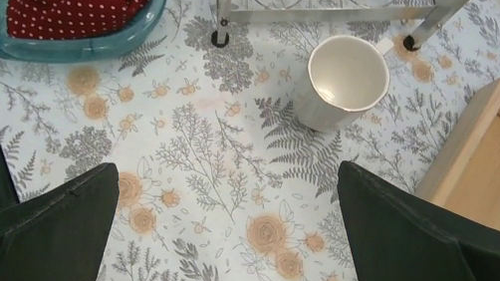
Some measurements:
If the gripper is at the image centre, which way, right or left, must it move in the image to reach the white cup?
Right.
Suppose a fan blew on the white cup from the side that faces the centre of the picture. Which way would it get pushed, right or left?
Right.
